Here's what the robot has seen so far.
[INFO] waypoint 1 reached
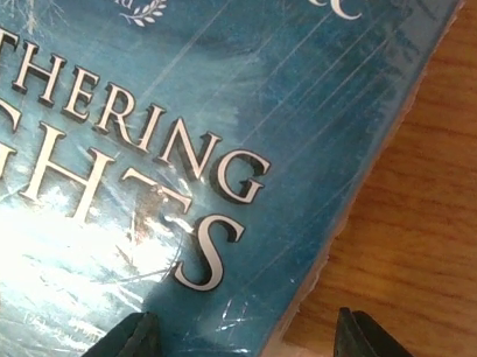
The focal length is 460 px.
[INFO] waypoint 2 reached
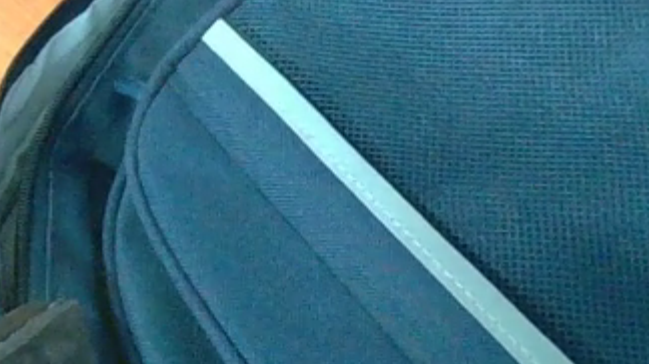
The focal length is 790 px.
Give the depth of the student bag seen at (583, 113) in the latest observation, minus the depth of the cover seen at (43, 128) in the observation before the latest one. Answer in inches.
5.0 inches
